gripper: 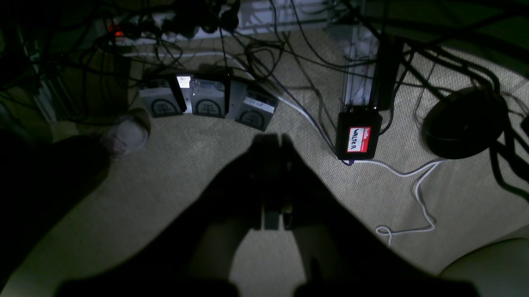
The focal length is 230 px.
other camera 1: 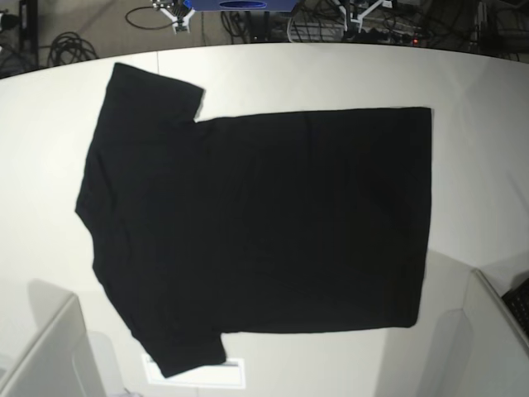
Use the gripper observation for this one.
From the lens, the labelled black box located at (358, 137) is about 23 inches away.
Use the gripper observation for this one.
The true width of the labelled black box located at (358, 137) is 4 inches.
